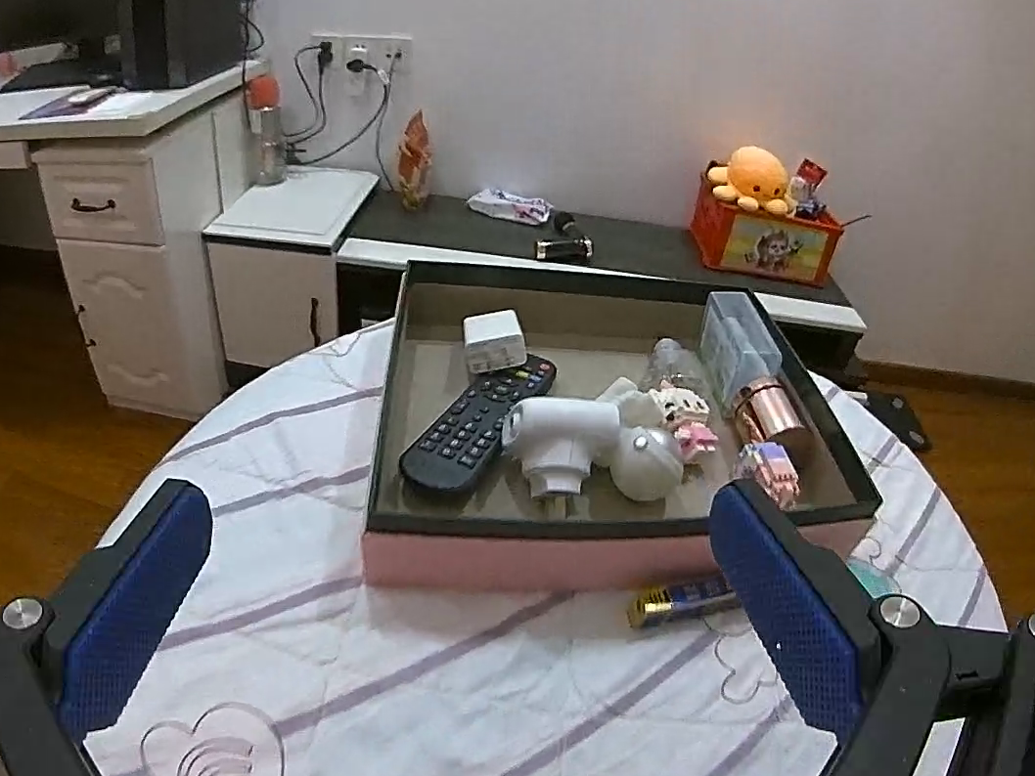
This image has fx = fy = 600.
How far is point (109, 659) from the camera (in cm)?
6.5
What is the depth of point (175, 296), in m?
1.145
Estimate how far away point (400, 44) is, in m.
1.326
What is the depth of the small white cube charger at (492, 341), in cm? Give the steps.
Physical size: about 4.0 cm
Opposite edges: (464, 347), (522, 335)
Size in pixels = sqrt((522 - 464)^2 + (347 - 335)^2) = 59 px
Depth = focal length * physical size / size in pixels = 600 * 4.0 / 59 = 40.7 cm
